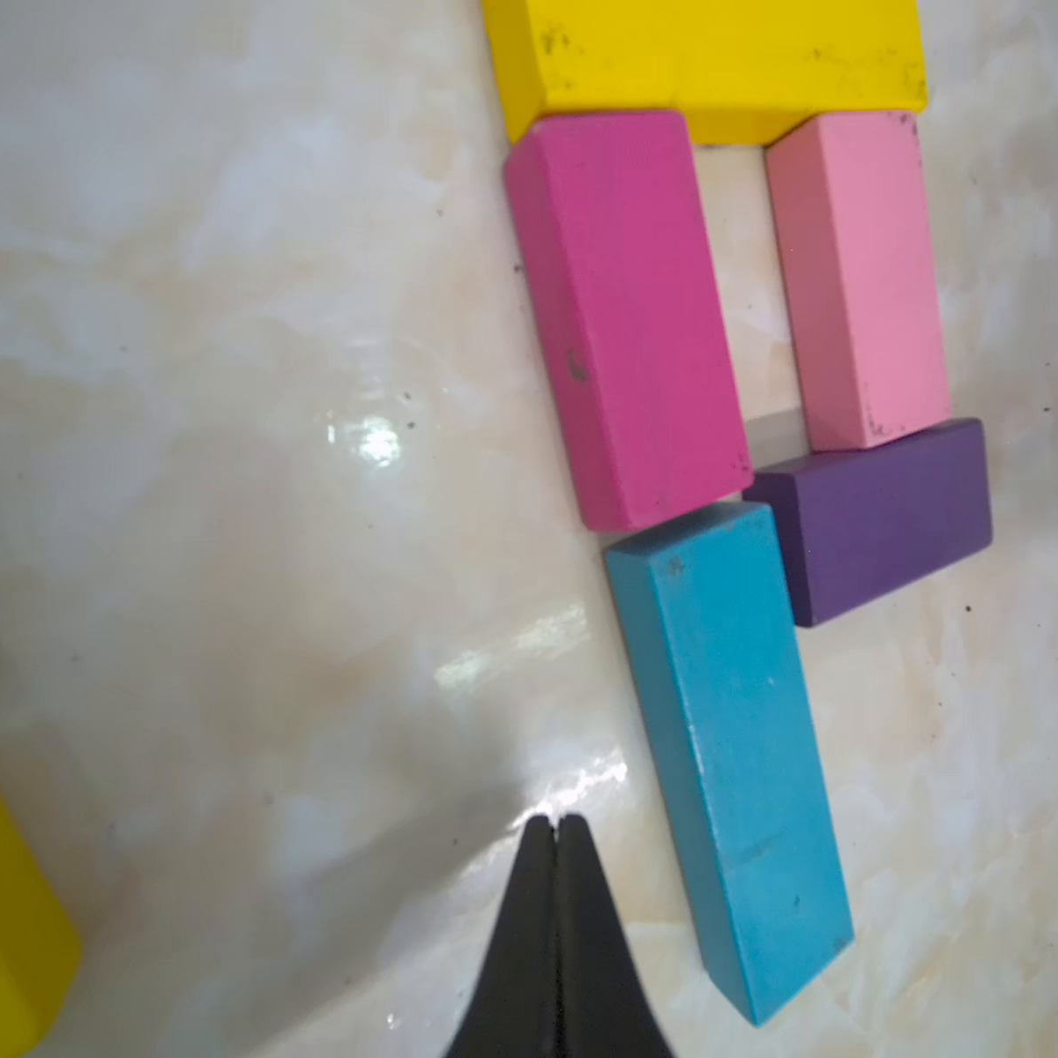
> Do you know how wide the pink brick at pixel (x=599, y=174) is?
31 millimetres
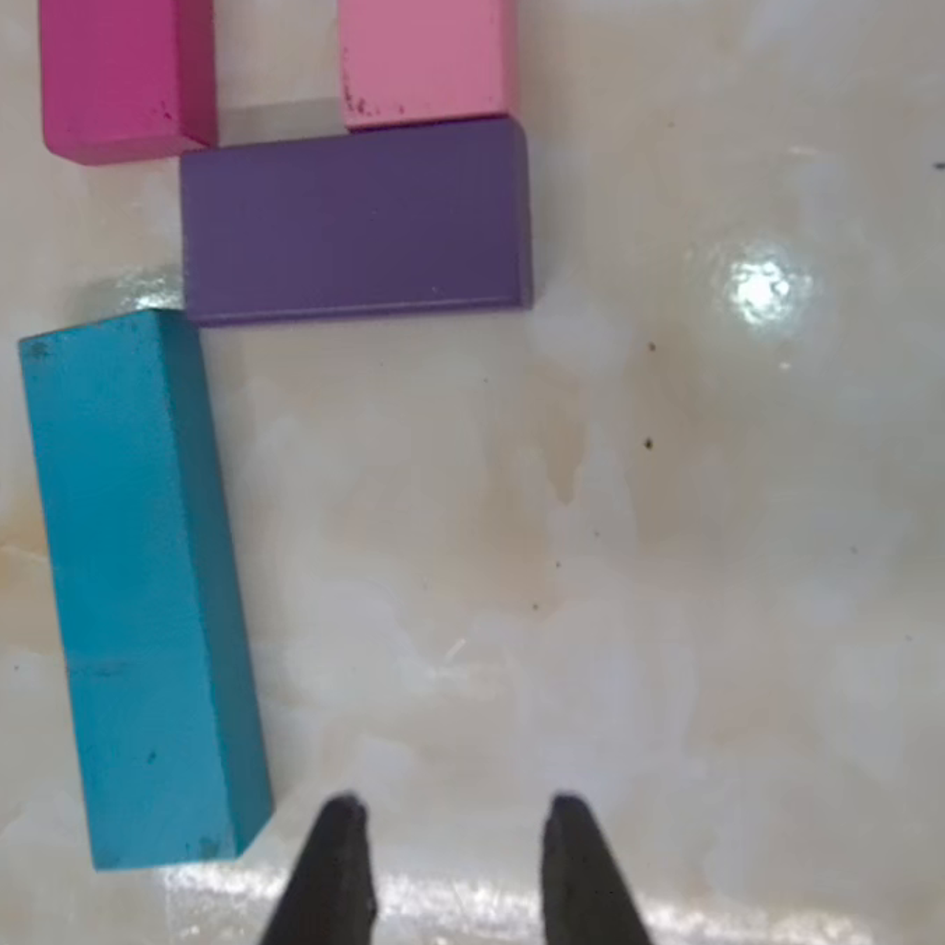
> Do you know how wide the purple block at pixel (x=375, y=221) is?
29 millimetres
